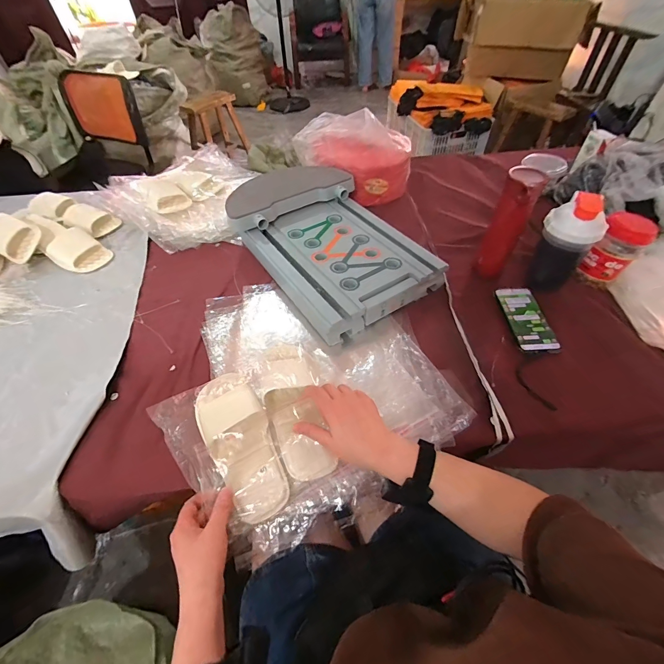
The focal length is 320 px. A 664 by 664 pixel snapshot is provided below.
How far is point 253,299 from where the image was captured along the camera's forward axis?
71.3cm

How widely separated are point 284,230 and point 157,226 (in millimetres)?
368

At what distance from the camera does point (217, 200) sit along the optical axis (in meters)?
0.92

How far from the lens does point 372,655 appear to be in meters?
0.33

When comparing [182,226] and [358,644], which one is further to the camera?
[182,226]

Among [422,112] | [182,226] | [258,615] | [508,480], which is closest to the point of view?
[508,480]

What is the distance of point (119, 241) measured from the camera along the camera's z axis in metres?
0.90

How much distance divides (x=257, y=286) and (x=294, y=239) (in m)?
0.14

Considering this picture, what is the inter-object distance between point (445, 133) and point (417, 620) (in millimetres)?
2827

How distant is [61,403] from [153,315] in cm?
22.5

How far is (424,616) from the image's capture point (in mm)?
357

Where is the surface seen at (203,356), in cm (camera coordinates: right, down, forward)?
(-24.7, 4.7, 62.7)

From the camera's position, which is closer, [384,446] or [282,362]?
[384,446]

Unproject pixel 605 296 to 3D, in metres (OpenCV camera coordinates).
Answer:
(0.597, -0.077, 0.709)

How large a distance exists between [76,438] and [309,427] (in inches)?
15.73

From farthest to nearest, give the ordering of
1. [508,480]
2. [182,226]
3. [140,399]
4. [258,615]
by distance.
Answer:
[182,226]
[140,399]
[258,615]
[508,480]

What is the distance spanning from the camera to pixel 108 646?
1.592 feet

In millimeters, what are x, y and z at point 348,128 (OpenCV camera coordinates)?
(43, -536, 858)

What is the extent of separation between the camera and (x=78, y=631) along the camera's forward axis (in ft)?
1.62

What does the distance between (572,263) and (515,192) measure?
0.23 metres

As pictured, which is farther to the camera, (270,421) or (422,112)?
(422,112)

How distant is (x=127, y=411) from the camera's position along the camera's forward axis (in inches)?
22.07

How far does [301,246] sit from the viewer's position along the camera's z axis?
73.9cm
